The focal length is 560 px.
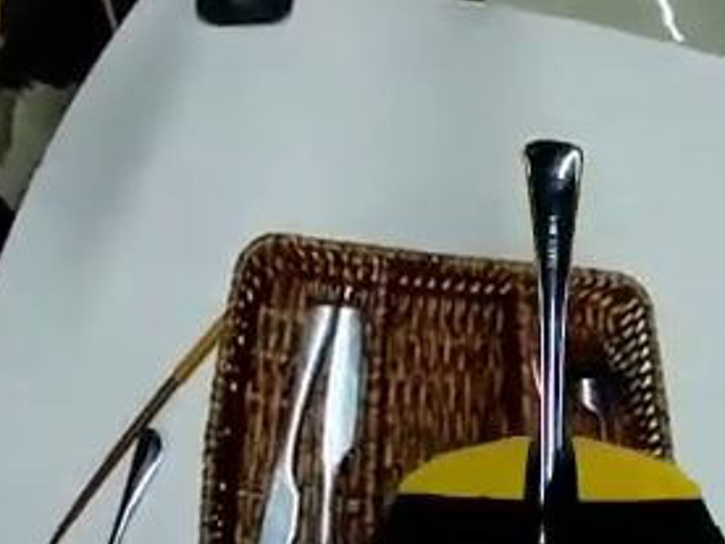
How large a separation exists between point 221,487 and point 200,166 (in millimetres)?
241

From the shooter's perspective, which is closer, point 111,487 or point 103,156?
point 111,487

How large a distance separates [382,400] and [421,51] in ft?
1.061

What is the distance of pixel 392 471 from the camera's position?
12.45 inches

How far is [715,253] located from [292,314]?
33.5 cm

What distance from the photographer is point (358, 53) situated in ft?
1.590

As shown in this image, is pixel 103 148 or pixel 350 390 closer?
pixel 350 390

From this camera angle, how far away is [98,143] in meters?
0.429

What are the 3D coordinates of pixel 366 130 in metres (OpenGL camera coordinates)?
(0.001, 0.114, -0.443)

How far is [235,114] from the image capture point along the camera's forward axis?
1.467ft

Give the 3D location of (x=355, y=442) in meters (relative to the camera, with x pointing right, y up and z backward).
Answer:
(-0.009, -0.101, -0.323)

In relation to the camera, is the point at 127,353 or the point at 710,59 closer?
the point at 127,353

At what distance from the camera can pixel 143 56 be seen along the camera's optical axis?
47.7 centimetres

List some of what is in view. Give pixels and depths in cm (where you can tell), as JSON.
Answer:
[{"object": "wicker tray", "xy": [442, 314], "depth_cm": 36.2}, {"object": "fork", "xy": [550, 269]}]

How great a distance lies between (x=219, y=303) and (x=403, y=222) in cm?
14.7

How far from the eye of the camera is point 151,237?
0.392m

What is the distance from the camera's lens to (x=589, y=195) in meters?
0.413

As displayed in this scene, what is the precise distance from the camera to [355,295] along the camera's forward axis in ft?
1.206
